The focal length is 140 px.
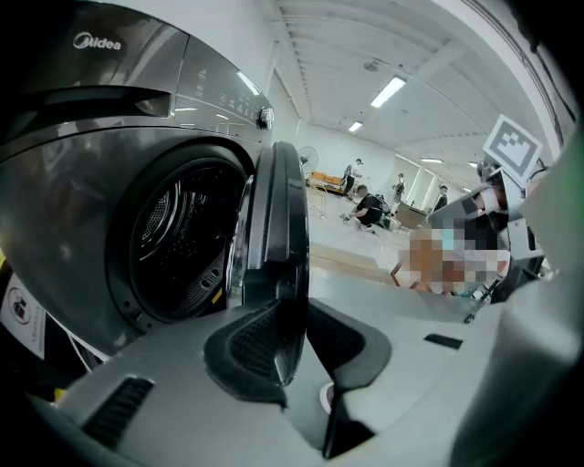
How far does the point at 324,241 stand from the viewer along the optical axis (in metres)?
1.94

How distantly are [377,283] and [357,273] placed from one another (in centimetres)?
22.8

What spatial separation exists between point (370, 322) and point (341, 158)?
236.46 inches

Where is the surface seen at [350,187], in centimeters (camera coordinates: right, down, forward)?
(232.8, -182.8, 507.3)

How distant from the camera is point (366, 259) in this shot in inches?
61.18

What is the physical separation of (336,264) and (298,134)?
5.22m

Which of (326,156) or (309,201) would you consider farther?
(326,156)

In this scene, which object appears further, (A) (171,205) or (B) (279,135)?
(B) (279,135)

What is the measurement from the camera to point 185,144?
0.13 meters

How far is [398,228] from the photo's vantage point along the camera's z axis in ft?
10.98

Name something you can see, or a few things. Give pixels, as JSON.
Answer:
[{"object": "sticker", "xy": [22, 310]}]

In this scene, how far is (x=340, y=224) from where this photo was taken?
2.67 metres

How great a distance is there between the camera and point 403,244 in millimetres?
2617

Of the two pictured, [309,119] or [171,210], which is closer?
[171,210]

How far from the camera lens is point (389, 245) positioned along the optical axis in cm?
235.0

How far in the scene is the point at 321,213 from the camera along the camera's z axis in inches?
116.94

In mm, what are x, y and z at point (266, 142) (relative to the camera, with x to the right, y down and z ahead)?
(-80, -285, 382)

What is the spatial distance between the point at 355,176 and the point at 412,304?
544.3cm
